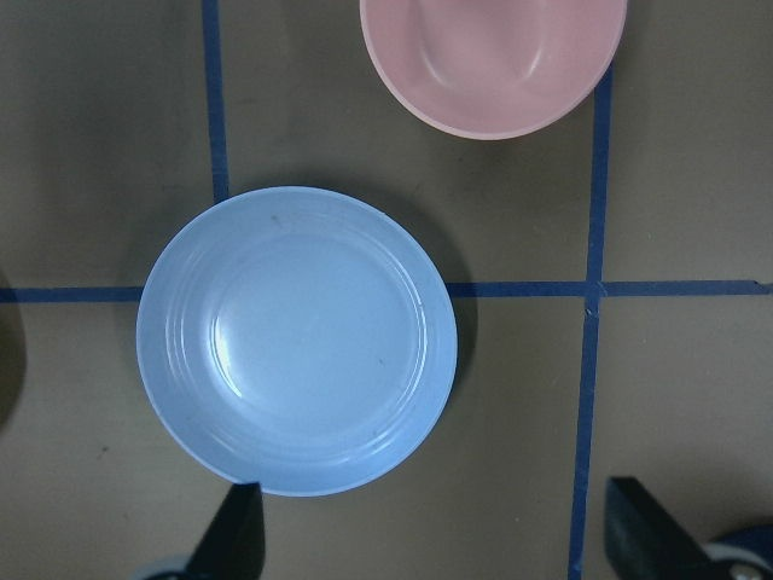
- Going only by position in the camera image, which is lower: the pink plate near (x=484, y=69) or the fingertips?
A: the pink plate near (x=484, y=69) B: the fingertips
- B
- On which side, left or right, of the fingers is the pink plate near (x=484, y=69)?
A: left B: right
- B
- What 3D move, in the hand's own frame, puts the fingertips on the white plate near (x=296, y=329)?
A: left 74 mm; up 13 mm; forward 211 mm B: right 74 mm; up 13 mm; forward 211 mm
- A
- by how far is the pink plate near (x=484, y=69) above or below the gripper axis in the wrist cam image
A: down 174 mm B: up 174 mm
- B
